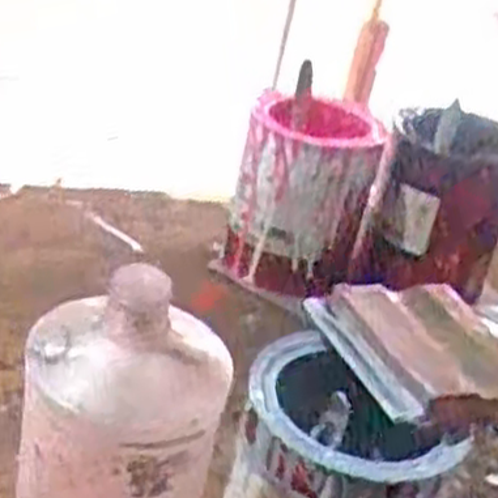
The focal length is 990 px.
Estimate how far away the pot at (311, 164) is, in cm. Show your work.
Edges: (311, 61), (242, 284)
Physical size ≈ 19.7 cm
Size in pixels = √((311 − 242)² + (284 − 61)²) = 233 px
Distance = focal length × physical size / size in pixels = 990 × 19.7 / 233 = 83.7 cm
